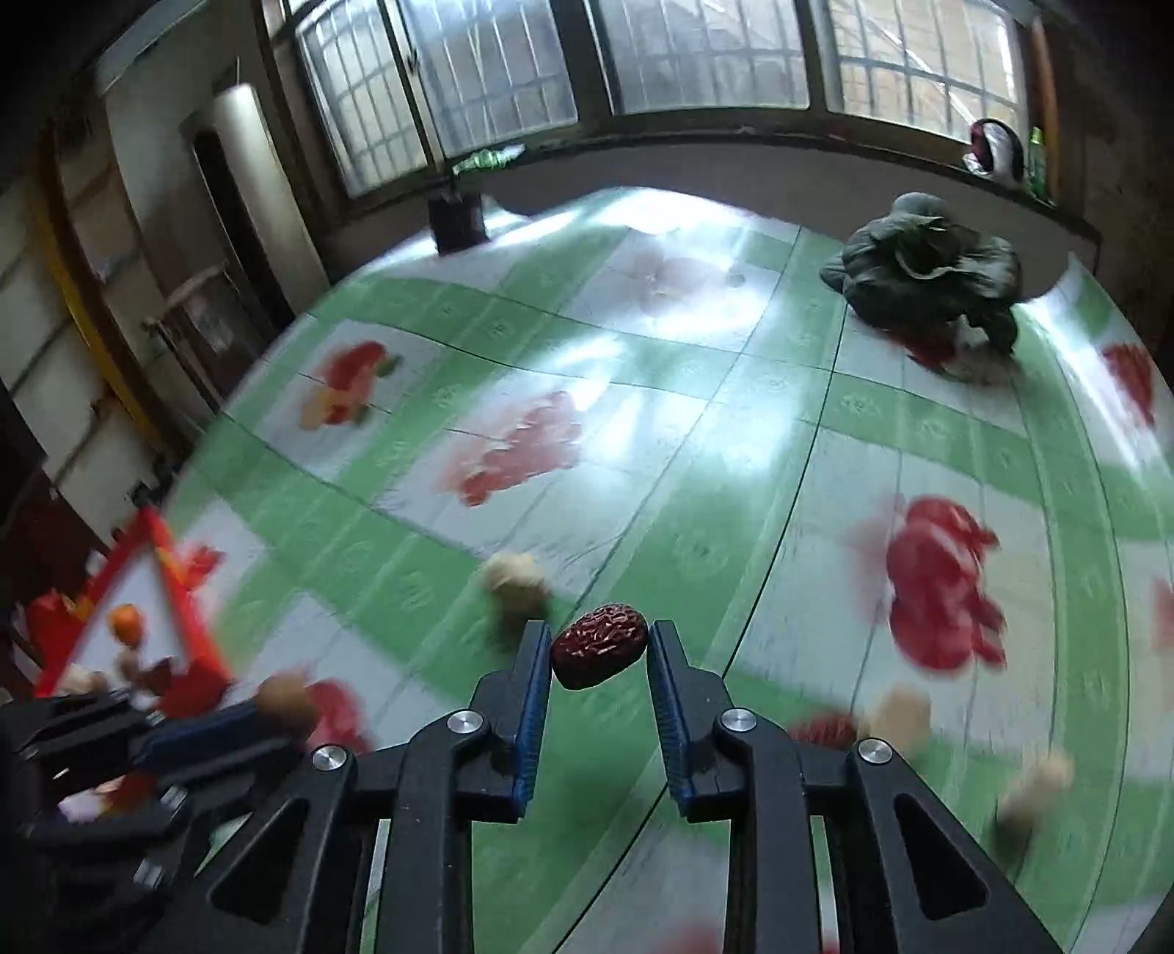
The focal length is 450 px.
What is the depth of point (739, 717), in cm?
8.0
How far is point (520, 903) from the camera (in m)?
0.10
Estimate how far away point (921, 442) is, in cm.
19.2
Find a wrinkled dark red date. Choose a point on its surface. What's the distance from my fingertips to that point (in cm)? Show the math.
Where the fingertips would meet: pixel (594, 646), depth ≈ 12.9 cm
Wrinkled dark red date: pixel (605, 641), depth ≈ 11.2 cm
Ahead = object depth - fingertip depth = 11.2 - 12.9 = -1.7 cm
Right of the fingertips ≈ 0.3 cm
Down from the fingertips ≈ -0.6 cm
Total distance = sqrt(ahead^2 + right^2 + down^2) = sqrt((-1.7)^2 + 0.3^2 + (-0.6)^2) = 1.8 cm
